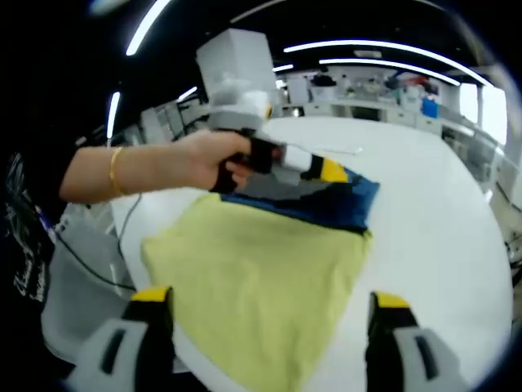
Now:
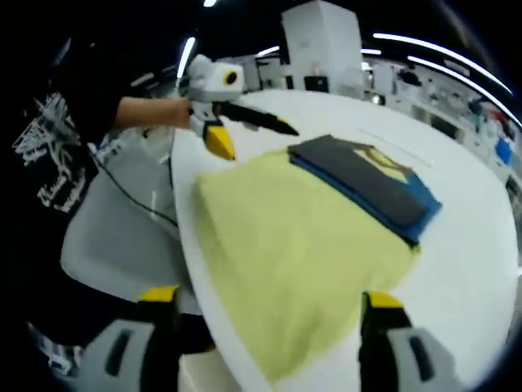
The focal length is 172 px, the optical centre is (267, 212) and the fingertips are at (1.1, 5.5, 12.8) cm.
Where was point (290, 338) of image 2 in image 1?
[278, 359]
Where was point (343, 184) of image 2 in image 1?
[276, 205]
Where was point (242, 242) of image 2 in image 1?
[198, 289]
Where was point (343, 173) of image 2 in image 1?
[273, 194]
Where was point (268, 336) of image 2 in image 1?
[255, 366]
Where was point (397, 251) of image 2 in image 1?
[348, 245]
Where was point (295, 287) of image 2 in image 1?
[261, 312]
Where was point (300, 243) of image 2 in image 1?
[251, 273]
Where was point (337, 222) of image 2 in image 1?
[279, 242]
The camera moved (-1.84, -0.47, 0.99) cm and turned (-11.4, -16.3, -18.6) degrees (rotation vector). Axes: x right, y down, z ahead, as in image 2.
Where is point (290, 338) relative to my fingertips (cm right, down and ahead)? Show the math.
Same point in image 1: (278, 359)
Lens distortion: too large to triangulate
Estimated depth: about 13.5 cm
Right of the camera: about 2.3 cm
Down from the camera: about 12.4 cm
From the fingertips = (right, down, depth) - fingertips = (2.3, 12.4, 13.5) - (1.1, 5.5, 12.8) = (1.2, 6.9, 0.7) cm
If I closed now, would that point be between the fingertips? no
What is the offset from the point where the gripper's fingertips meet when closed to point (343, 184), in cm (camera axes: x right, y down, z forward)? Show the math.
Same point in image 1: (276, 205)
Lens distortion: small
With the camera's turn undone = (276, 205) rotated by (11.4, 16.3, 18.6) degrees = (335, 181)
Parallax in x = 335 - 343 = -8 px, too small to triangulate
Estimated depth: about 28.0 cm
Right of the camera: about 13.4 cm
Down from the camera: about -4.8 cm
From the fingertips = (right, down, depth) - fingertips = (13.4, -4.8, 28.0) - (1.1, 5.5, 12.8) = (12.3, -10.3, 15.2) cm
If I closed now, would that point be between the fingertips? no
